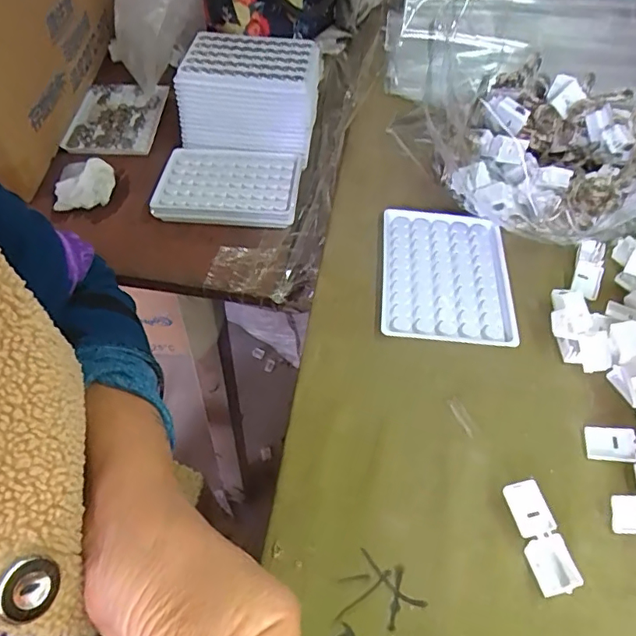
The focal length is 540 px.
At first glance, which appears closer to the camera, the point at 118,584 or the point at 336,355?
the point at 118,584

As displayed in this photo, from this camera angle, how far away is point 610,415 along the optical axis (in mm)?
337

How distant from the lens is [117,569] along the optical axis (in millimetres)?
210

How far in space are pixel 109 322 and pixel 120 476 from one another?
0.13m

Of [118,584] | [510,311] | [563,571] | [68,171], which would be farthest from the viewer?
[68,171]

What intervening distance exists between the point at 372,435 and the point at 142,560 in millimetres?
153

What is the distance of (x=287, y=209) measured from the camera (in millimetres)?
480

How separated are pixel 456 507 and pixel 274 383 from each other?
36.45 inches

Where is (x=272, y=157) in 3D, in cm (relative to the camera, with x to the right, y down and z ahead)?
(-4.4, -15.6, 52.2)

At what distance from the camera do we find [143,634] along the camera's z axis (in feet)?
0.64

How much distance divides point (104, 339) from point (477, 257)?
0.28 metres

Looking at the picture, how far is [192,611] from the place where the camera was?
19.8 centimetres

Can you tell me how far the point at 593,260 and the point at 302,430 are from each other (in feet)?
0.87

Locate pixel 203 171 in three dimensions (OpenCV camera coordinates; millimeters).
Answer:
(-111, -141, 515)

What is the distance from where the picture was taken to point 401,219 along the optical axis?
1.424ft

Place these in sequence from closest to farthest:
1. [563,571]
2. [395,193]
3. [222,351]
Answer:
1. [563,571]
2. [395,193]
3. [222,351]

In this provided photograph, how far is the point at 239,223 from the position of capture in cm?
48.1

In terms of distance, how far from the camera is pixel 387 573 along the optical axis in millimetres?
279

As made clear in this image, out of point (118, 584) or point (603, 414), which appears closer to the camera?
point (118, 584)

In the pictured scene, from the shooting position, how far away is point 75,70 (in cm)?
57.0

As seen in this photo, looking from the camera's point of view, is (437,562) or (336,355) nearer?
(437,562)

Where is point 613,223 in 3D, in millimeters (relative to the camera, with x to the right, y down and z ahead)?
(221, -71, 400)

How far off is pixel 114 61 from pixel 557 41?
52.9cm
